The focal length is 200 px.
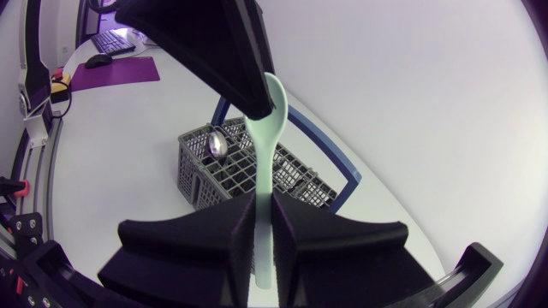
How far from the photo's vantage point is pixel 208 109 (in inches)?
21.21

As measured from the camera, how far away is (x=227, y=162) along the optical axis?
26.4 centimetres

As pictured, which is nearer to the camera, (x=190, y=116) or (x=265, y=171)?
(x=265, y=171)

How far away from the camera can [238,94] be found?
7.6 cm

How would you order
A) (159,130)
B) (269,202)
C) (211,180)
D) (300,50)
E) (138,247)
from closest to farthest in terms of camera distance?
(138,247)
(269,202)
(211,180)
(159,130)
(300,50)

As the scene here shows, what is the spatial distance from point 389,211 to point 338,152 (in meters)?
0.477

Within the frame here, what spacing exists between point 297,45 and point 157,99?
25.28 inches

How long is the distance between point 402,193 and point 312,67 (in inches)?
24.43

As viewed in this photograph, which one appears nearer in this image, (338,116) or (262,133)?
(262,133)

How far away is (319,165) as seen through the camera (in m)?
0.539

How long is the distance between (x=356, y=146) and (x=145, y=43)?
112.4 centimetres

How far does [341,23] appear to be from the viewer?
619mm

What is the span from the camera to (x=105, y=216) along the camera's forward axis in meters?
0.218

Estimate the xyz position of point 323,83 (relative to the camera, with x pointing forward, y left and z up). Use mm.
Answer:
(748, -233, 249)

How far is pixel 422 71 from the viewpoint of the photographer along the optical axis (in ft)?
1.448

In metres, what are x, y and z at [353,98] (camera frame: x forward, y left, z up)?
(0.665, -0.325, 0.170)

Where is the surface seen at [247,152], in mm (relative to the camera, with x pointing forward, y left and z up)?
(283, 27, -13)

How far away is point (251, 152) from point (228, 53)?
0.226 m

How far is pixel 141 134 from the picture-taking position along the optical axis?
37.5 cm

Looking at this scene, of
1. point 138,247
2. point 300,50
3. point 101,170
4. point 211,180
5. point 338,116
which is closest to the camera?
point 138,247

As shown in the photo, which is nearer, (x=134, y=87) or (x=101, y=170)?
(x=101, y=170)

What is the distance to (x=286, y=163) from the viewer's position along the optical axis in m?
0.335

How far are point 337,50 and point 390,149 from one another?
420 mm
